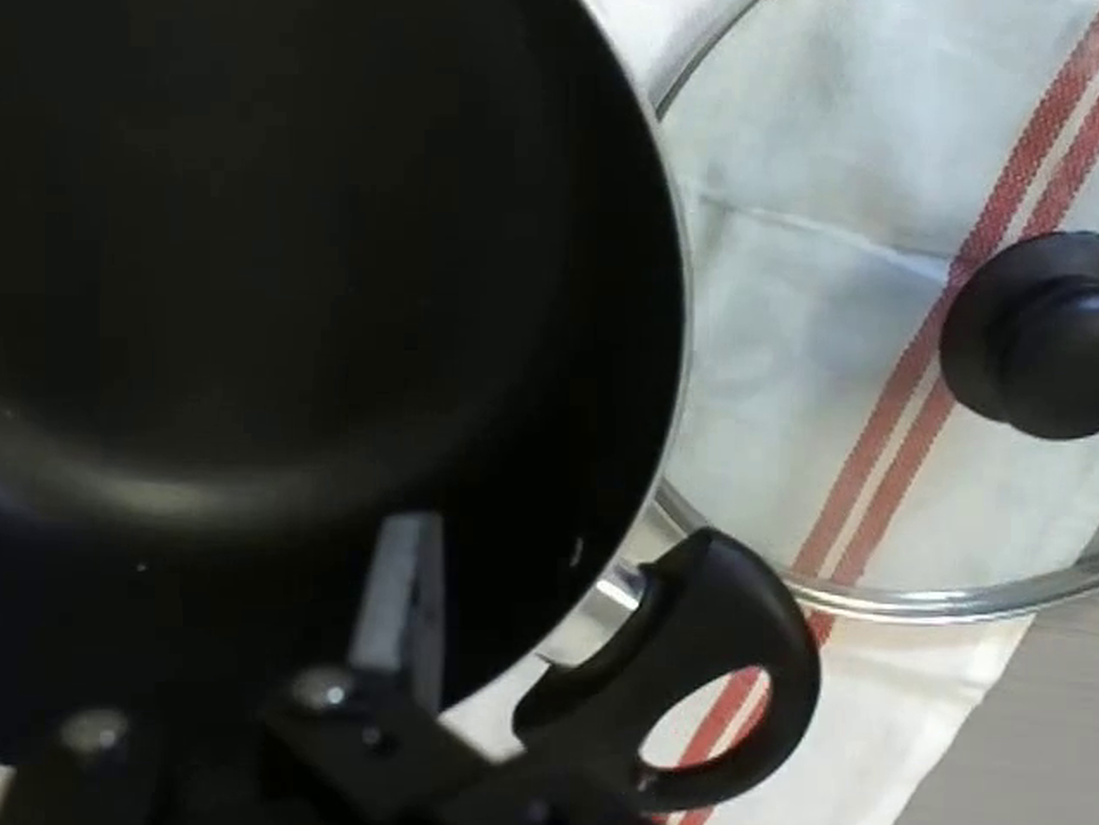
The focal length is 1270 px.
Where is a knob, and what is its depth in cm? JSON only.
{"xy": [1068, 342], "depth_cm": 33.5}
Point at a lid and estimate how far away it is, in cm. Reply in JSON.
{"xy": [956, 187], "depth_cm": 36.6}
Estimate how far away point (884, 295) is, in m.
0.38
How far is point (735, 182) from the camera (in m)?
0.36
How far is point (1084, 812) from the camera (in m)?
0.52
